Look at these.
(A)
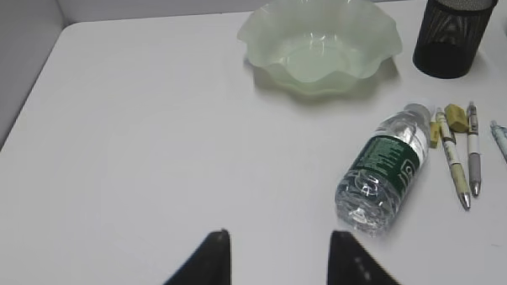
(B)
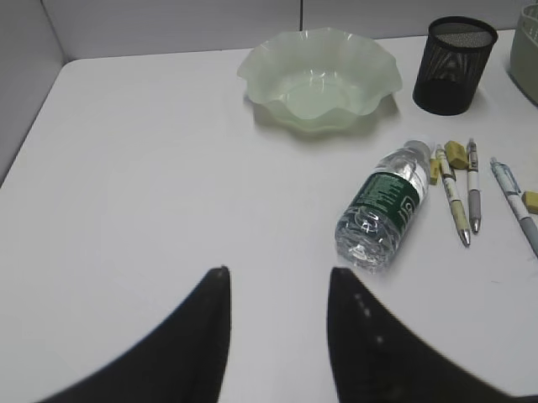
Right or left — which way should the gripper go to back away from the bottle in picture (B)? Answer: left
